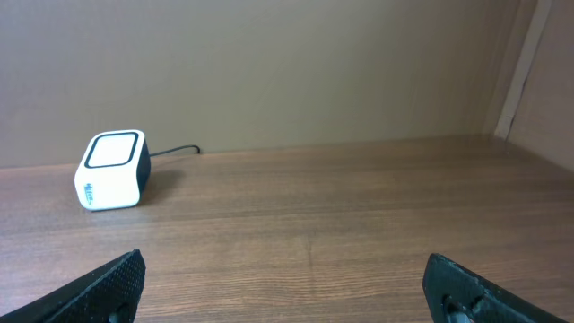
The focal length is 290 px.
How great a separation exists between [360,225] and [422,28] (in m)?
0.405

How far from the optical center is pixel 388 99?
1.991 ft

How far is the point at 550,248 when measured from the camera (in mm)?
342

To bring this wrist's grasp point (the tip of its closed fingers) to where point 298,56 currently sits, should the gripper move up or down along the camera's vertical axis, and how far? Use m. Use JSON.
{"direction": "up", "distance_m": 0.233}

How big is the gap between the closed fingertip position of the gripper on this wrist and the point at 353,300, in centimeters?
23.4

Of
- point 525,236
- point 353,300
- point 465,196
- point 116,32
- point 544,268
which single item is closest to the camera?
point 353,300

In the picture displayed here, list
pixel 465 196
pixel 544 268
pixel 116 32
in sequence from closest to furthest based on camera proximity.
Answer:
pixel 544 268 → pixel 465 196 → pixel 116 32

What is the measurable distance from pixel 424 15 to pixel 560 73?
0.263m

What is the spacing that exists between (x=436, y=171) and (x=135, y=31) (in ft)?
1.928

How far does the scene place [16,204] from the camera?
474 millimetres

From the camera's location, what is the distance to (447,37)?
55.8 centimetres

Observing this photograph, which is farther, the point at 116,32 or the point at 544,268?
the point at 116,32

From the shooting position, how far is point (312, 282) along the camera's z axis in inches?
12.30

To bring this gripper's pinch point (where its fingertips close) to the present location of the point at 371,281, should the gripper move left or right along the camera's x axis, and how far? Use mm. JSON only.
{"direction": "right", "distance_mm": 94}

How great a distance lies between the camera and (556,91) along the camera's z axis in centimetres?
52.8

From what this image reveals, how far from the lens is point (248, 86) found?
0.573 m

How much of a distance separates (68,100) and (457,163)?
750mm

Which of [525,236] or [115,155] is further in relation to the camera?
[115,155]

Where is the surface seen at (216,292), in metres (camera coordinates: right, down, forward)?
(-0.071, 0.139, 0.305)

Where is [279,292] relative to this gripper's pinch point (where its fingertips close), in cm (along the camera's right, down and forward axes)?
(-0.5, 10.3, 20.7)

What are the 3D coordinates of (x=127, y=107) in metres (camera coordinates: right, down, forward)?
(-0.310, -0.105, 0.572)

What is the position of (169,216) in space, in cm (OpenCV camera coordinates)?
(-17.0, 8.3, 42.7)

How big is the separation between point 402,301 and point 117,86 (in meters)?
0.584

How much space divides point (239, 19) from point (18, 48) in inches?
15.40

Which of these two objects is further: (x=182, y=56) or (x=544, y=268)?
(x=182, y=56)

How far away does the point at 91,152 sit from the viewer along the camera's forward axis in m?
0.463

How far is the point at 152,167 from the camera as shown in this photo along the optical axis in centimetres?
57.5
